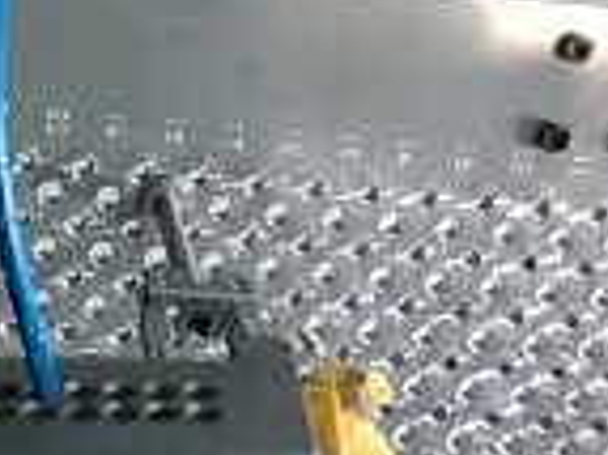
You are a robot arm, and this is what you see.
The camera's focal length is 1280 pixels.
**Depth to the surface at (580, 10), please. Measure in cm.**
47.0 centimeters

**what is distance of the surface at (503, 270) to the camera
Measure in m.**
0.491 meters

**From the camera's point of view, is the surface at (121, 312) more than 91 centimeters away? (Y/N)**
N

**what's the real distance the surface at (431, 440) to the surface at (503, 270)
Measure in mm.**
72 millimeters

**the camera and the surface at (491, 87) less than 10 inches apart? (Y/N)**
N

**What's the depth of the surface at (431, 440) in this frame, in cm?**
50.7 centimeters

